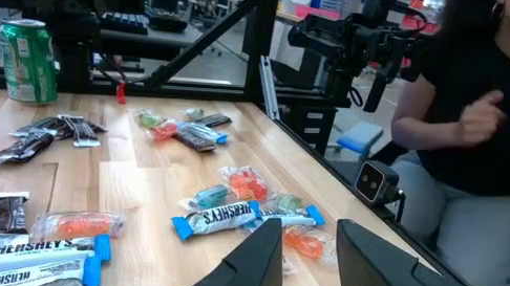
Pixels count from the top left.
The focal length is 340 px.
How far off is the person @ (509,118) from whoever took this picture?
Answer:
66.1 centimetres
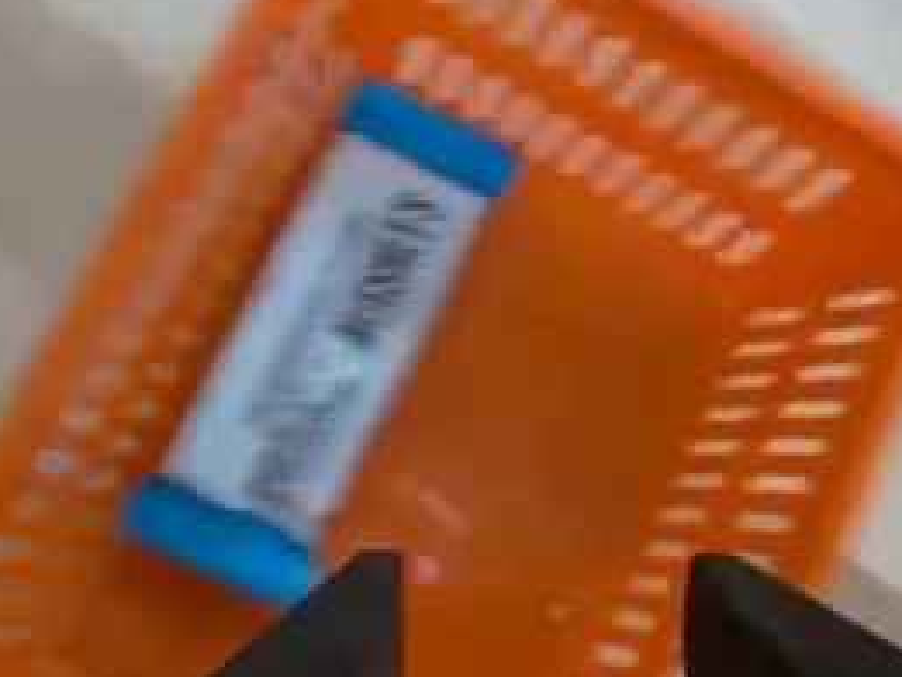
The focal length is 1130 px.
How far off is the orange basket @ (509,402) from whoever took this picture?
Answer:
21.4 centimetres
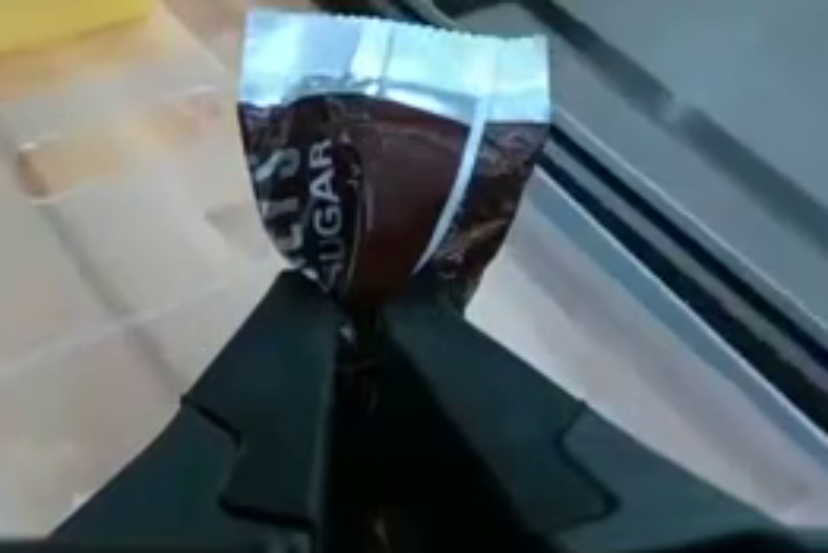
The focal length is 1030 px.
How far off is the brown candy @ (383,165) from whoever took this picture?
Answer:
10.0 centimetres
